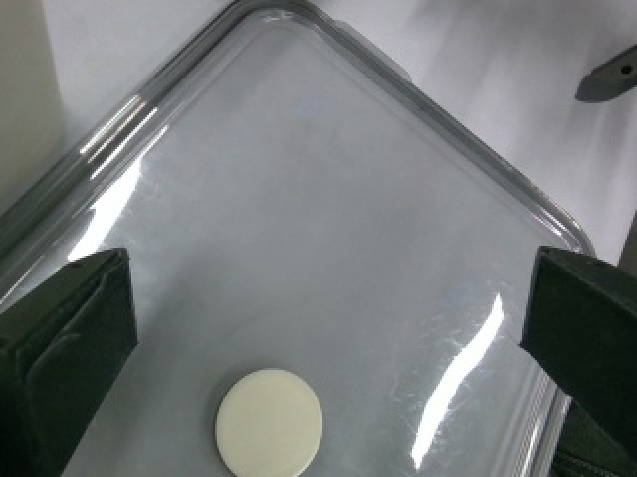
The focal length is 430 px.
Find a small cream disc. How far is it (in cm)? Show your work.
Pixel: (269, 410)
Edges: (217, 423), (321, 423)
Size in pixels = 321 − 217 = 104 px
True size ≈ 3.4 cm
Depth = focal length × true size / size in pixels = 430 × 3.4 / 104 = 14.1 cm
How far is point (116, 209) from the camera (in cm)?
14.3
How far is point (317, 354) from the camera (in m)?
0.152
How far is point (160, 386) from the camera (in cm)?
13.4
